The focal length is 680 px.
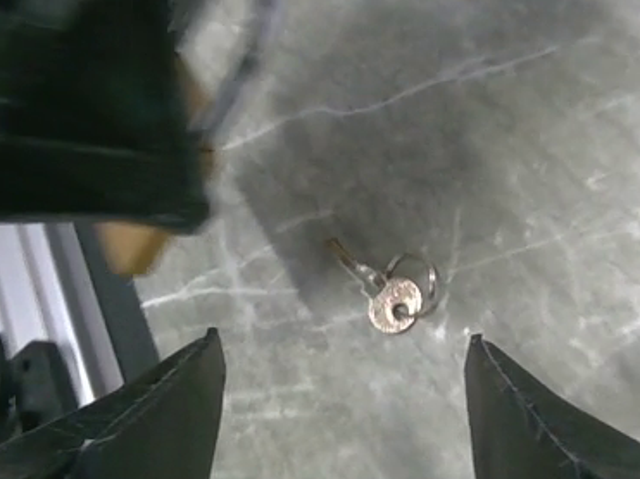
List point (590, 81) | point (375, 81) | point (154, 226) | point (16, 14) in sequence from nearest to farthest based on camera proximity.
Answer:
point (16, 14) < point (154, 226) < point (590, 81) < point (375, 81)

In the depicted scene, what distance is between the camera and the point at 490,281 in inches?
8.64

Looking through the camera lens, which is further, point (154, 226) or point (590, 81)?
point (590, 81)

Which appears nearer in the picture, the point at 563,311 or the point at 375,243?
the point at 563,311

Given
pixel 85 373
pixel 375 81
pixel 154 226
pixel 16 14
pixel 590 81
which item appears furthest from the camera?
pixel 85 373

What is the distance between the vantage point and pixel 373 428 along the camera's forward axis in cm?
23.3

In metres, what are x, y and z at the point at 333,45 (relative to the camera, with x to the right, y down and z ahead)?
(0.006, -0.078, 0.276)

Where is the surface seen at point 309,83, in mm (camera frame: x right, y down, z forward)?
(-4, -63, 279)

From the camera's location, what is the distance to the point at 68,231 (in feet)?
1.17

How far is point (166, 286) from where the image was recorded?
0.996 ft

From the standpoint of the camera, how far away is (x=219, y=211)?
29.4 centimetres

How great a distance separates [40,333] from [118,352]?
53 mm

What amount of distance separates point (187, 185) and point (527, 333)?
11.2 cm

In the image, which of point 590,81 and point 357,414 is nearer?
point 590,81

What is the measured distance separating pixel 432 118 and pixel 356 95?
36mm

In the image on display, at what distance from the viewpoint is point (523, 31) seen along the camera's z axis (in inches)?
9.06

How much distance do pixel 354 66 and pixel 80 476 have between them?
21.6 centimetres

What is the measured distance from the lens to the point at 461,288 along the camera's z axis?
225 millimetres

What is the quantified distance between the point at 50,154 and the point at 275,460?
14.9 centimetres

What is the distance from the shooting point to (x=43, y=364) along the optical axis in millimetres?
323

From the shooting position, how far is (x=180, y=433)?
11.6cm

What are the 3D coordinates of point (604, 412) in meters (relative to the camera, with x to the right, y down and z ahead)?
(0.084, 0.051, 0.192)

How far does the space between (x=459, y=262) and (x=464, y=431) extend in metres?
0.06
